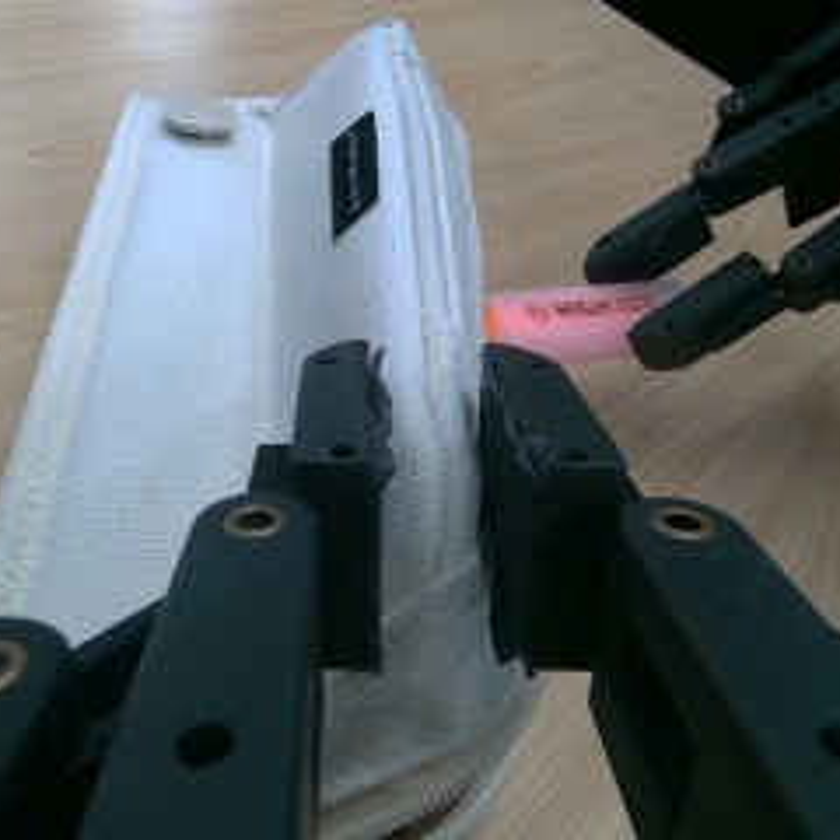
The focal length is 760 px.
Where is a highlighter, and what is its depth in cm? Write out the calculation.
Location: (565, 323)
Edges: (581, 289), (585, 359)
Size in the image = √((585 − 581)² + (359 − 289)²) = 70 px
Real size ≈ 2.1 cm
Distance = focal length × real size / size in the image = 760 × 2.1 / 70 = 22.8 cm
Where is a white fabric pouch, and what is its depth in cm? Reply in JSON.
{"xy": [180, 334], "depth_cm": 21.1}
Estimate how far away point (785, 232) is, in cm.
40.0
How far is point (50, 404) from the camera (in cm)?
19.1
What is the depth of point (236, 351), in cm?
20.8
